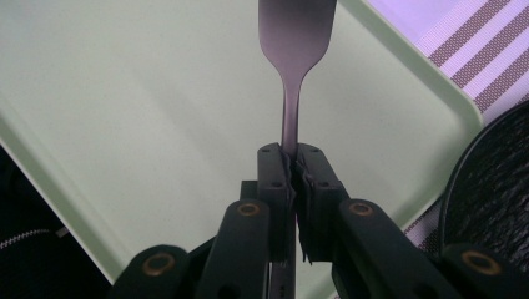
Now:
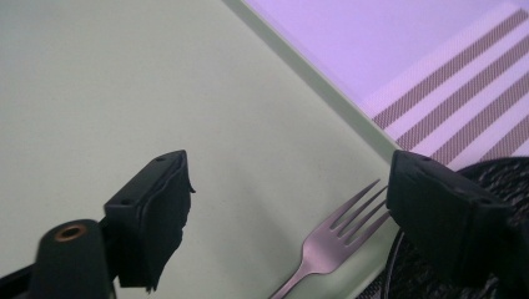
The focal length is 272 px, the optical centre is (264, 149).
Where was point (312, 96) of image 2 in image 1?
[368, 38]
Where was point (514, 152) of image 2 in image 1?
out of view
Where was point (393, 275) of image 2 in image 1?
[450, 201]
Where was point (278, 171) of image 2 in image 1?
[343, 119]
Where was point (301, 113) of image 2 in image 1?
[359, 59]
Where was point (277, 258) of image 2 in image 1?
[350, 193]
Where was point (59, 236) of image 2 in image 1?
on the gripper
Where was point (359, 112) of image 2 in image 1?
[419, 54]
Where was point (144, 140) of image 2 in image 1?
[216, 103]
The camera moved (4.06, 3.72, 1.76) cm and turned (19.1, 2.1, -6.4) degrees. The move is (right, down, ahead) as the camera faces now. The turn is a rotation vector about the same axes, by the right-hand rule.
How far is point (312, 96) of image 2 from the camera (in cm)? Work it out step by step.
Match in image 1: (368, 38)
Lens distortion: small
Without the rotation = (368, 38) rotated by (-19.1, -2.1, 6.4) degrees = (356, 145)
Parallax in y = 145 - 96 = 49 px
Pixels from centre = 145 - 149 = -4 px
Depth = (focal length * move down - pixels from centre * move ahead) / parallax = (272 * 3.72 - (-4) * 1.76) / 49 = (1011.84 - (-7.04)) / 49 = 1018.88 / 49 = 20.8 cm
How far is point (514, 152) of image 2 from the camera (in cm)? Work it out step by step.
Match in image 1: out of view, so can't triangulate
Depth by eye ≈ 19.1 cm
